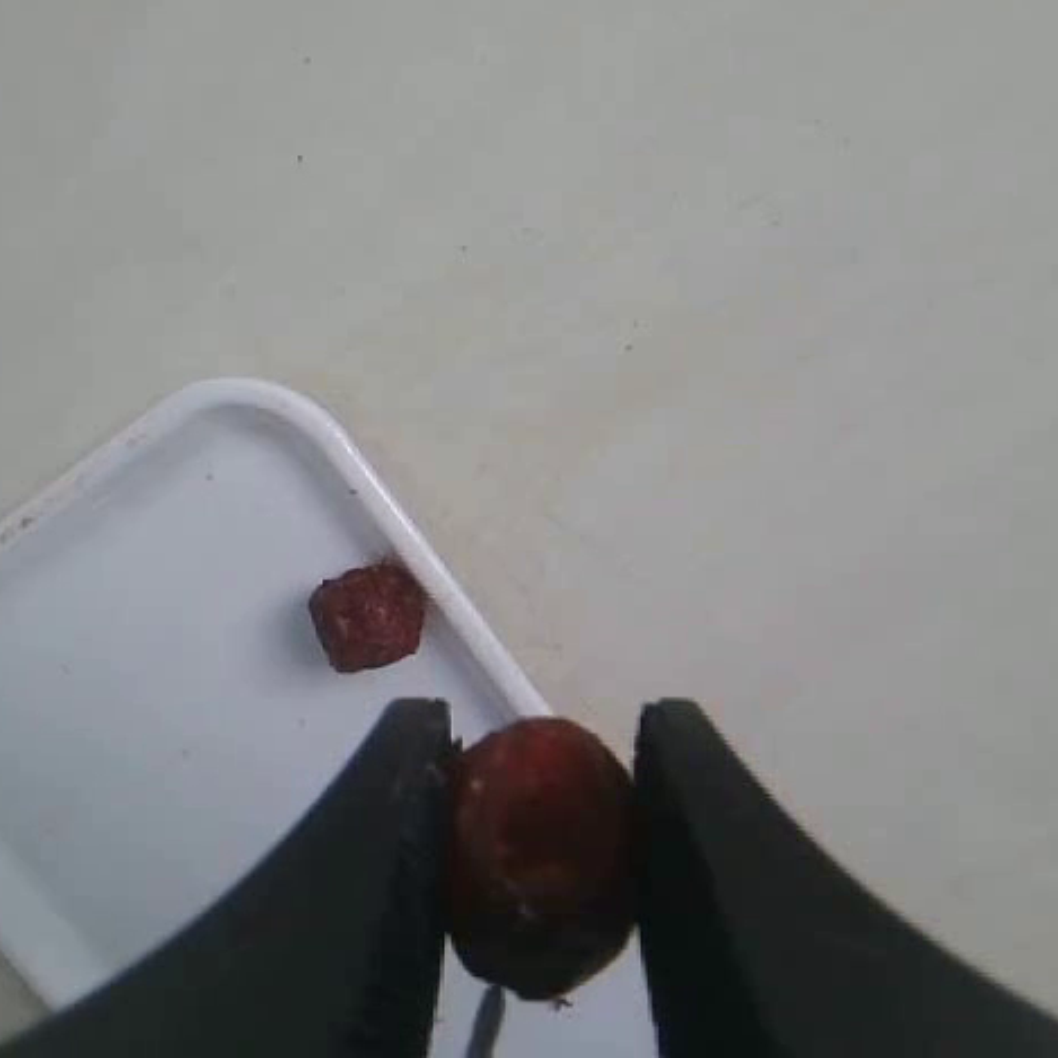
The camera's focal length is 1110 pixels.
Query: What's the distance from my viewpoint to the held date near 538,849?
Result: It's about 10 cm away.
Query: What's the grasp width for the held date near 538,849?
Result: Around 2 cm across.
